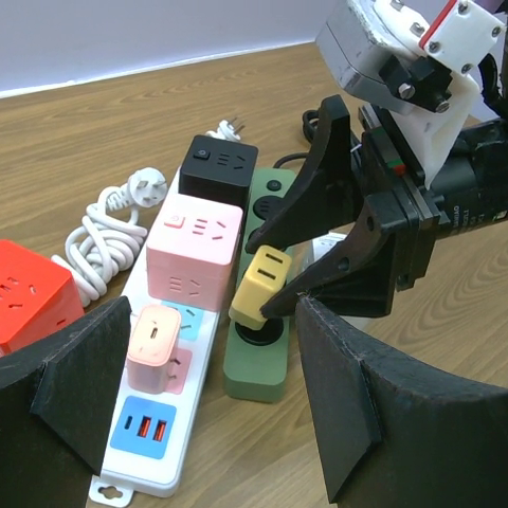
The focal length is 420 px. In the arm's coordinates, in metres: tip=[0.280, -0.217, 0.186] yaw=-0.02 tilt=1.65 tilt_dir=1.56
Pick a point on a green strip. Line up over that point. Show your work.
Green strip: at (255, 373)
Going straight down, the gripper lands at: (189, 464)
Error right in the image: about 0.041 m
Error up in the image: about 0.053 m
Image right, in the arm's axes = (cos(yaw), sin(yaw)) = (cos(-0.02), sin(-0.02)) = (1.000, -0.020)
Image up, in the arm's axes = (-sin(yaw), cos(yaw)) = (0.020, 1.000)
Move = error right * image right + error up * image up = 0.041 * (1.000, -0.020) + 0.053 * (0.020, 1.000) = (0.042, 0.052) m
Target = tip + move = (0.280, -0.217) + (0.042, 0.052) = (0.322, -0.165) m
Distance to move = sqrt(0.042^2 + 0.052^2) = 0.067 m
Lined up already (within 0.02 m)? 0.067 >= 0.02, so no
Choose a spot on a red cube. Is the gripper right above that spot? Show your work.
Red cube: at (5, 297)
Going straight down, the gripper lands at: (189, 464)
Error right in the image: about -0.114 m
Error up in the image: about 0.056 m
Image right, in the arm's axes = (cos(yaw), sin(yaw)) = (cos(-0.02), sin(-0.02)) = (1.000, -0.020)
Image up, in the arm's axes = (-sin(yaw), cos(yaw)) = (0.020, 1.000)
Move = error right * image right + error up * image up = -0.114 * (1.000, -0.020) + 0.056 * (0.020, 1.000) = (-0.113, 0.058) m
Target = tip + move = (0.280, -0.217) + (-0.113, 0.058) = (0.167, -0.159) m
Distance to move = sqrt((-0.113)^2 + 0.058^2) = 0.127 m
Lined up (within 0.02 m)? 0.127 >= 0.02, so no
